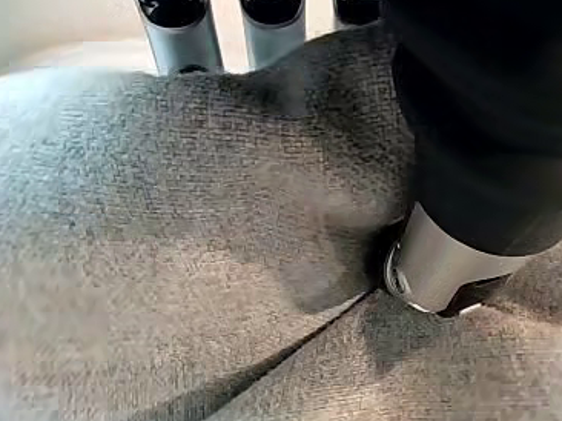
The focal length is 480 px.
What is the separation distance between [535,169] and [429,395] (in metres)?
0.047

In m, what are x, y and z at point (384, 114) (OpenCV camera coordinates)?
(0.017, -0.016, 0.078)

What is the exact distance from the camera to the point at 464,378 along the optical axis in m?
0.087

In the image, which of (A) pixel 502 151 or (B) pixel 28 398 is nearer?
(A) pixel 502 151

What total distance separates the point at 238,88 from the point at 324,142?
1.8 centimetres

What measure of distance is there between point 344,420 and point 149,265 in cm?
4.5

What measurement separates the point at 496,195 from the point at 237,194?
0.132 feet

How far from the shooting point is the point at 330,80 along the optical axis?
0.268 feet

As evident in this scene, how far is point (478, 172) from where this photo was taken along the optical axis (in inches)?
2.65

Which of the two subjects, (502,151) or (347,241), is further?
(347,241)

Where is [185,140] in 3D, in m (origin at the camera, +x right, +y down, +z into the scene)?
(-0.015, -0.011, 0.080)

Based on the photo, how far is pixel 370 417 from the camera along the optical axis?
88 mm

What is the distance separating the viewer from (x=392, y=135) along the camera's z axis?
0.254 ft

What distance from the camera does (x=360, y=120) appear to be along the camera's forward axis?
7.9 centimetres

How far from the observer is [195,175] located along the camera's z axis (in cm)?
7.9

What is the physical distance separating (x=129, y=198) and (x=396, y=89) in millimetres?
45

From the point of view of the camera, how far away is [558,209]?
0.067m

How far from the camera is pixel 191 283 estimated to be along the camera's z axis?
0.082 m

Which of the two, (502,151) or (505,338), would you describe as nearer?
(502,151)

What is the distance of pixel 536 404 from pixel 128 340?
73 millimetres

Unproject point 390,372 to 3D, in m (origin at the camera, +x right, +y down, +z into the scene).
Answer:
(0.021, 0.031, 0.091)
